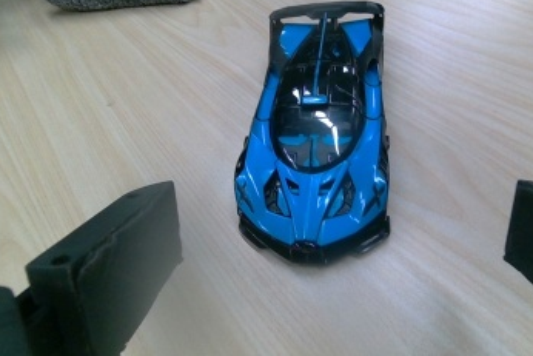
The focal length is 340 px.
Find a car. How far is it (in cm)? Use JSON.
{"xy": [311, 184], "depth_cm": 13.9}
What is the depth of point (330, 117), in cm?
15.4
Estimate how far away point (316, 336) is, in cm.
12.6
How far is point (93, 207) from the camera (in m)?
0.173
